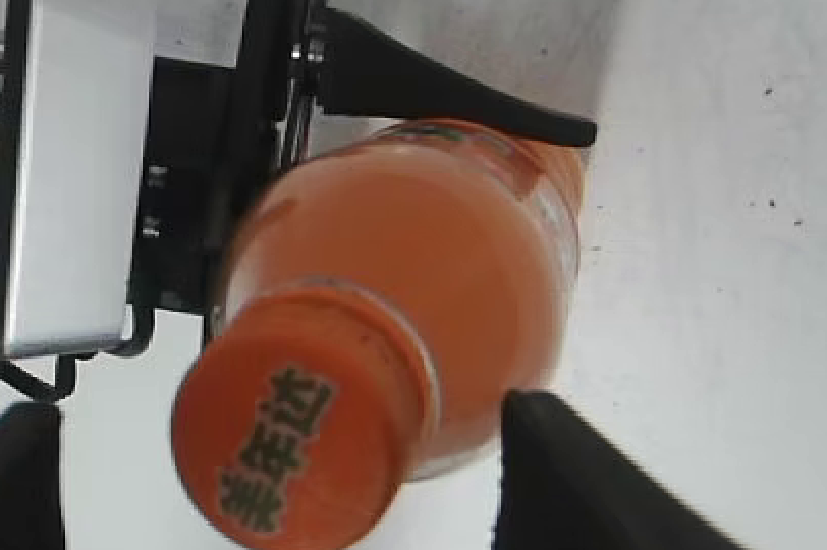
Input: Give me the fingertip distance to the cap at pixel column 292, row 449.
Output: 0.6 cm
